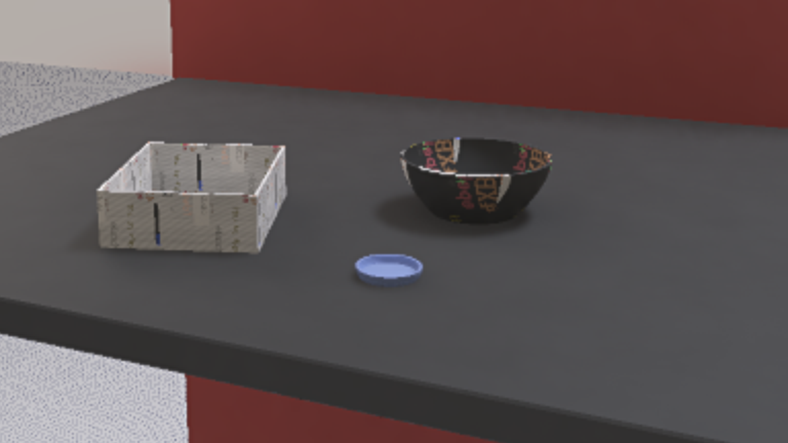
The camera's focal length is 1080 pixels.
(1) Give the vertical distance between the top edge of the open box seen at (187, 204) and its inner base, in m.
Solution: 0.046
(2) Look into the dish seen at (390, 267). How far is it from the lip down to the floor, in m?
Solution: 0.006
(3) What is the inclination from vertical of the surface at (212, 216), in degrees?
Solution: 0
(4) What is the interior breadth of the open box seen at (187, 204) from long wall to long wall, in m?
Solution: 0.127
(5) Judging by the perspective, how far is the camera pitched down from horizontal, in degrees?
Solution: 18
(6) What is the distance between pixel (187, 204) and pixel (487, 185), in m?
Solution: 0.249
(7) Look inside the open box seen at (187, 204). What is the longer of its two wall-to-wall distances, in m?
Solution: 0.155
